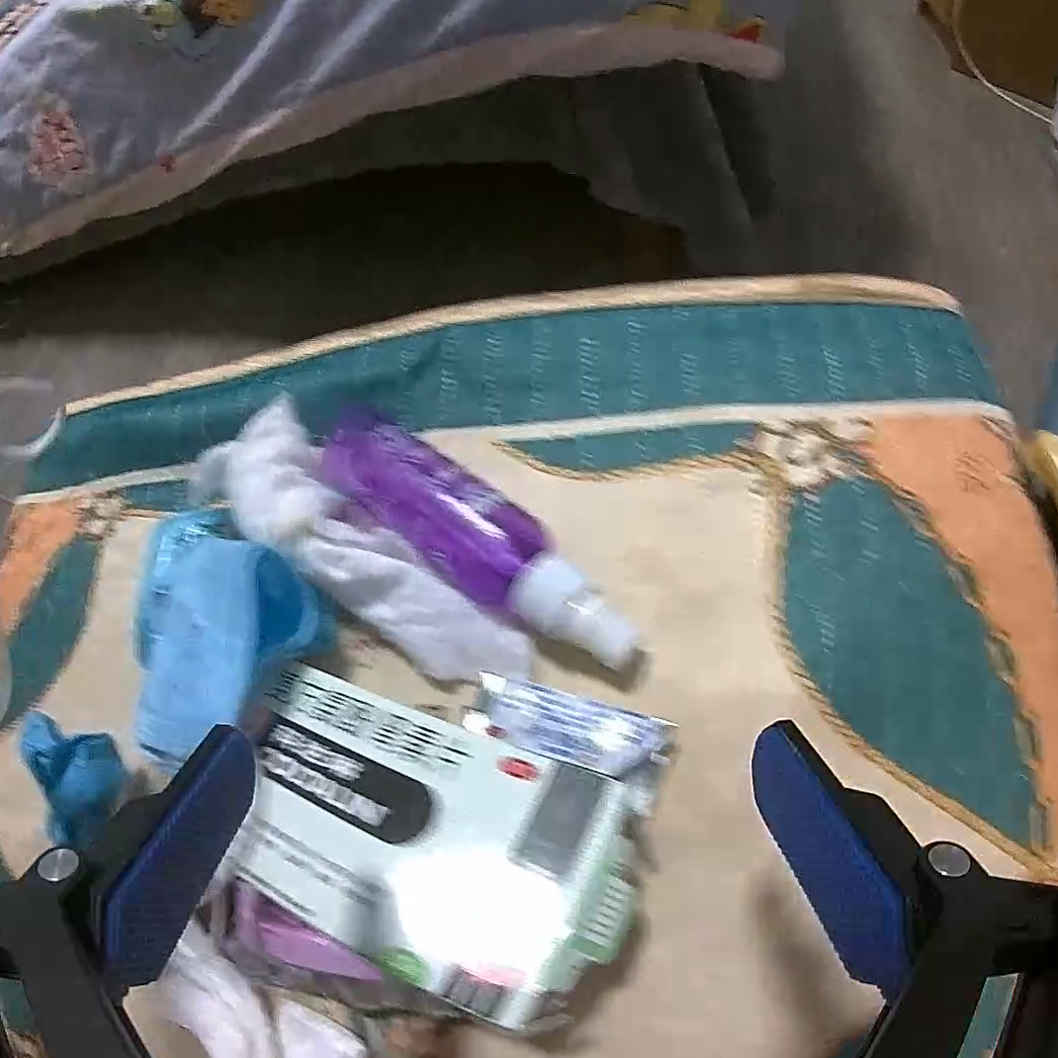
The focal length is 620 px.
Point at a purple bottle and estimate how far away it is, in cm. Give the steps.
Position in the image: (486, 546)
Edges: (451, 584), (512, 503)
Apparent size = √((512 - 451)² + (584 - 503)²) = 101 px
True size ≈ 3.1 cm
Depth = focal length · true size / apparent size = 620 · 3.1 / 101 = 19.0 cm
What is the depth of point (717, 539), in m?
0.19
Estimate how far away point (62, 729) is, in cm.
22.8
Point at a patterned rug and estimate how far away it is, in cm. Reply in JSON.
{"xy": [783, 473], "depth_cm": 19.4}
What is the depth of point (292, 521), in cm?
19.5
